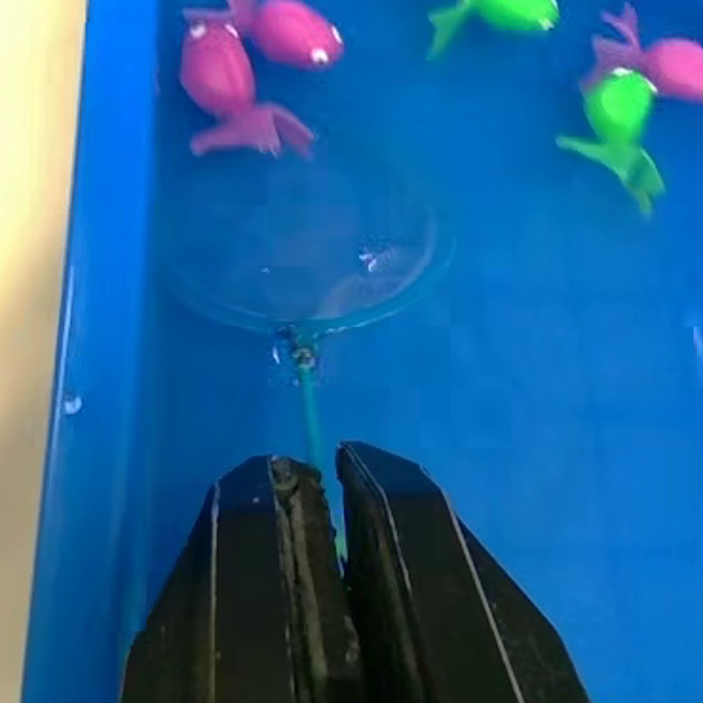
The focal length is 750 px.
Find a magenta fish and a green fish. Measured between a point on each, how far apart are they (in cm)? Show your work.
Magenta fish: at (282, 27), depth ~ 18.0 cm
Green fish: at (510, 0), depth ~ 19.8 cm
Offset in the image plane ~ 6.4 cm
Depth offset = 19.8 - 18.0 = 1.8 cm
Straight-line distance = sqrt(offset in the image plane**2 + depth offset**2) = sqrt(6.4**2 + 1.8**2) = 6.6 cm
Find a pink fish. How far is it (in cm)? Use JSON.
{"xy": [675, 65], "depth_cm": 19.9}
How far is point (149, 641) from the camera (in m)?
0.063
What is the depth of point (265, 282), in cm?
17.0
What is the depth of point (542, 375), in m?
0.177
